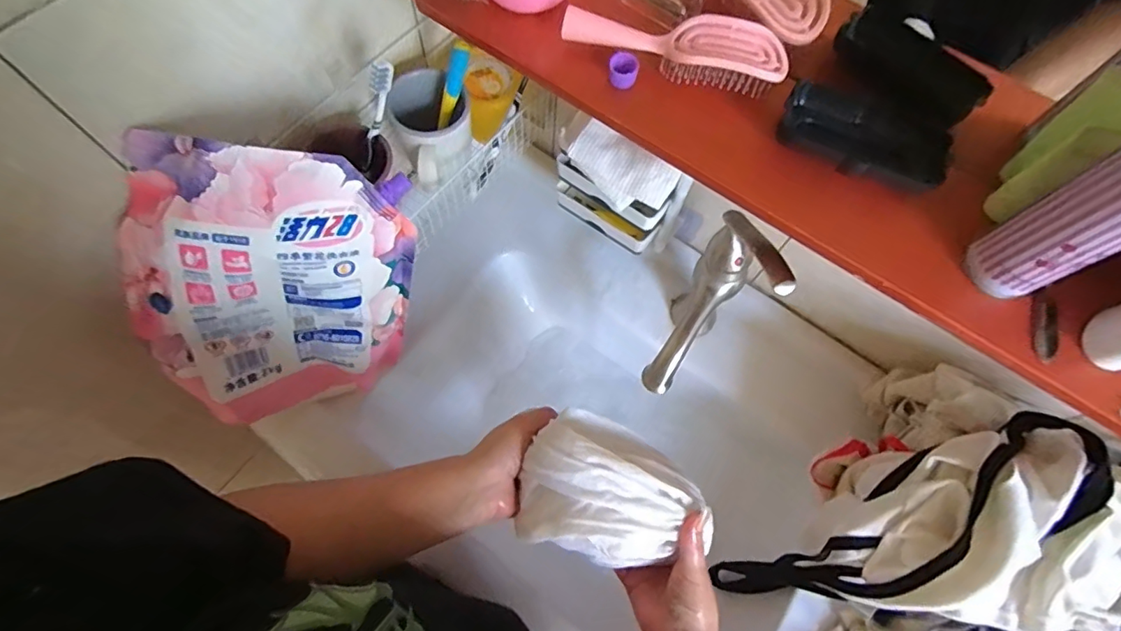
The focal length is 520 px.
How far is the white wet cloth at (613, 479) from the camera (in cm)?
43.1
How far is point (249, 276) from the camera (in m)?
0.43
